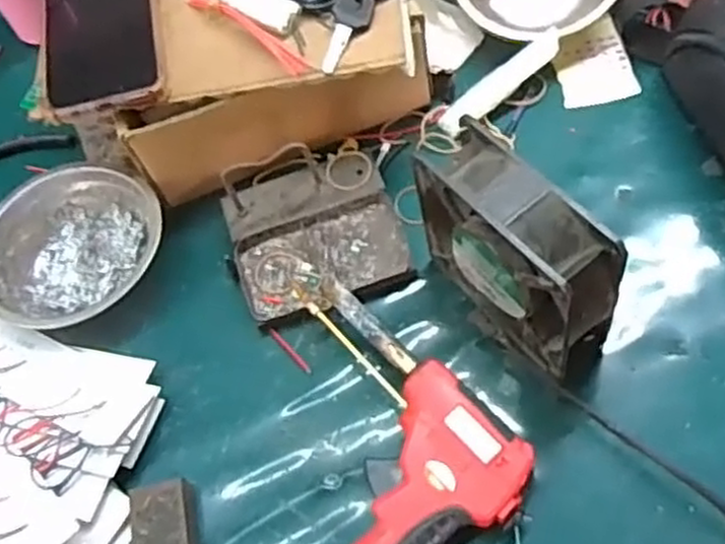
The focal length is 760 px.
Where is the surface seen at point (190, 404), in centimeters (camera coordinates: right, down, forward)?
(-10.9, 8.4, 48.4)

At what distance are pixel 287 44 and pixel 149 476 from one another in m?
0.283

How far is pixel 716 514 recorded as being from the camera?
39.9 centimetres

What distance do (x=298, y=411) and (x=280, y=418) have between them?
0.011 meters

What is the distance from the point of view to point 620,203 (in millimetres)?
509

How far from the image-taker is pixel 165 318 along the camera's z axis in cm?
51.9

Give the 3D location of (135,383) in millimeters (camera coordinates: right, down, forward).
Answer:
(-141, 69, 474)

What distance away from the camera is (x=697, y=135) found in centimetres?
52.9

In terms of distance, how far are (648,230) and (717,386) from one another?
11.0 cm

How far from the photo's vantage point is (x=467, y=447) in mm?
414

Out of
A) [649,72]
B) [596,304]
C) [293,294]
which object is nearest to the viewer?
[596,304]

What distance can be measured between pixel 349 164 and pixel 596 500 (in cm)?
26.7

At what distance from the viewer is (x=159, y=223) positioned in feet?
1.698

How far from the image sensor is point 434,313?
1.614 ft

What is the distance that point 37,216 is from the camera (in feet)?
1.809

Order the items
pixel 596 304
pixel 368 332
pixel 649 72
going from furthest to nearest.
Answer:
pixel 649 72, pixel 368 332, pixel 596 304

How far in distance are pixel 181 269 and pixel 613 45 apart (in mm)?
360

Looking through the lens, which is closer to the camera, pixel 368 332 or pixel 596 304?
pixel 596 304

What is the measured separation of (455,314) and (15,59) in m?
0.454

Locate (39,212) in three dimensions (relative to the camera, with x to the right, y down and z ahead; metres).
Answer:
(-0.234, -0.043, 0.552)

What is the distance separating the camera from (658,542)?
1.315 ft

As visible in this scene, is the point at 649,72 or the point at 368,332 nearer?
the point at 368,332
